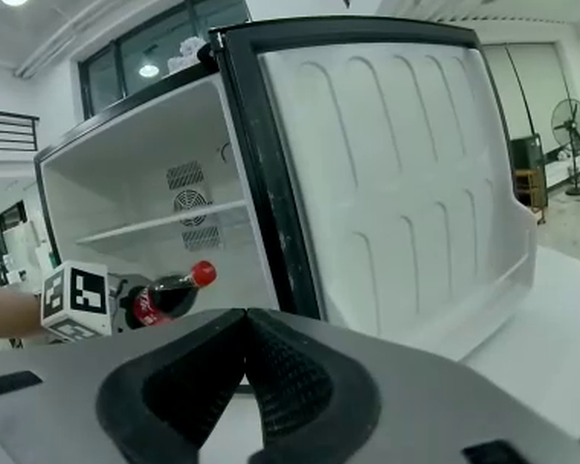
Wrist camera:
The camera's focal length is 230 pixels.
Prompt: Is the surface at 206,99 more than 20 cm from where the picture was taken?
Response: Yes.

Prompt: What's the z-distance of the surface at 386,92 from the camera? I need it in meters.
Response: 0.23 m.

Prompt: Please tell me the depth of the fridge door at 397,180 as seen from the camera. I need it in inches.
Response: 10 in.

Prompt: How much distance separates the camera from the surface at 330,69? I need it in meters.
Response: 0.20 m.

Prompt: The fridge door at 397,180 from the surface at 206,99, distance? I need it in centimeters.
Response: 26 cm.

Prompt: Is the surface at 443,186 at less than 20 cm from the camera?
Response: No.

